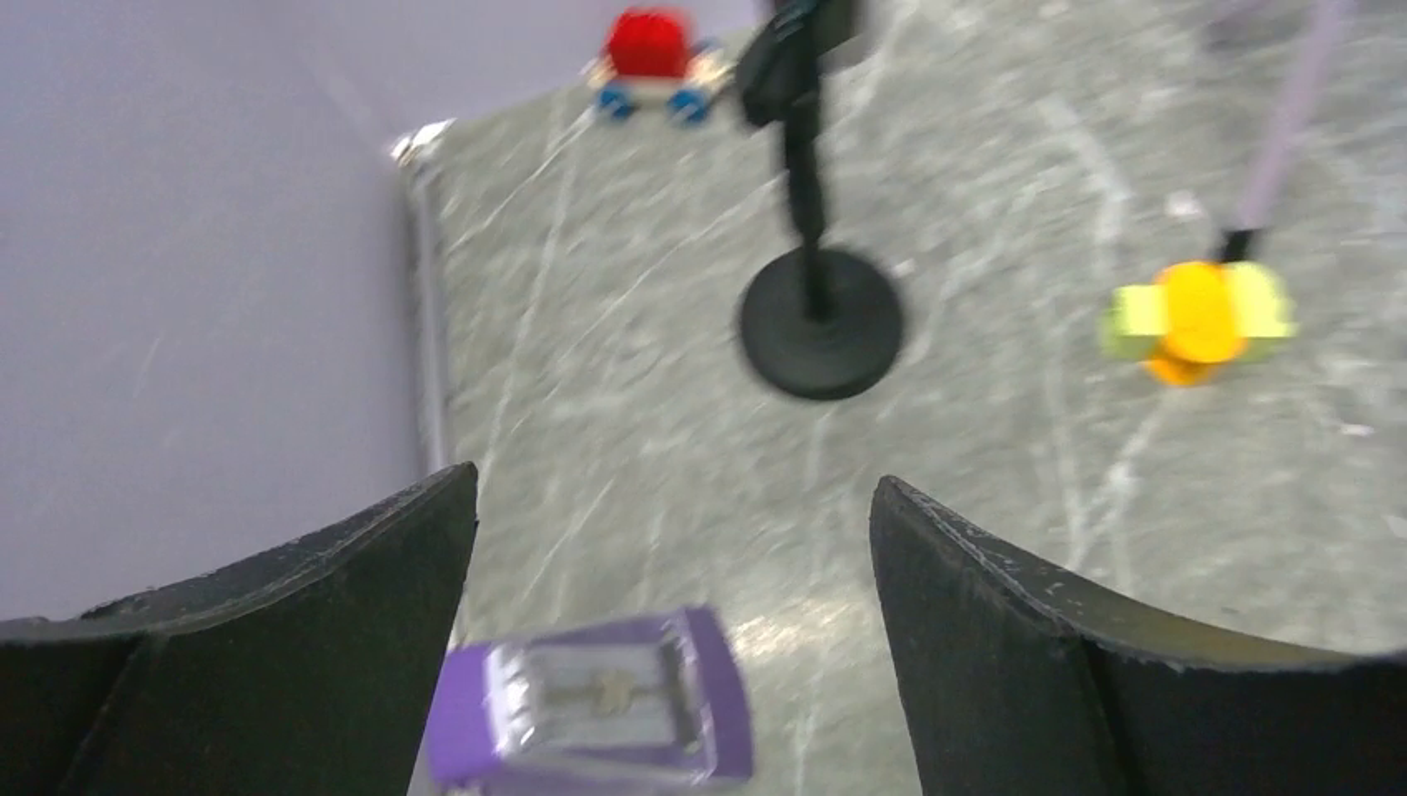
If this photo were mirrored left-to-right, would the small red wheeled block @ <652, 70> appear on the left or right of the orange-and-yellow-green block @ <1203, 319>?
right
Measuring how far the orange-and-yellow-green block @ <1203, 319> is from the small red wheeled block @ <652, 70>, with the tape's end hooked on the orange-and-yellow-green block @ <1203, 319>, which way does the tape run across the photo: right or left?
left
